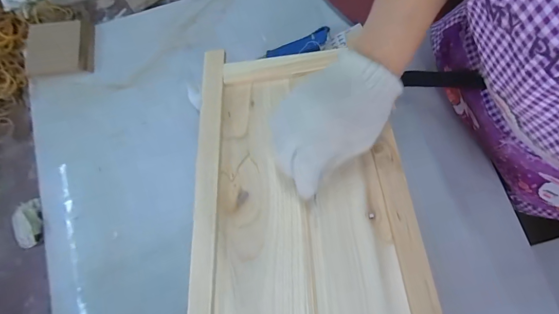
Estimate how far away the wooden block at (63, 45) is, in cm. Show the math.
Endpoints: (25, 48), (94, 48)
Real span ≈ 12.8 cm
Span in the image = 94 - 25 = 69 px
Focal length ≈ 330 px
Distance = focal length · real span / span in the image = 330 · 12.8 / 69 = 61.2 cm
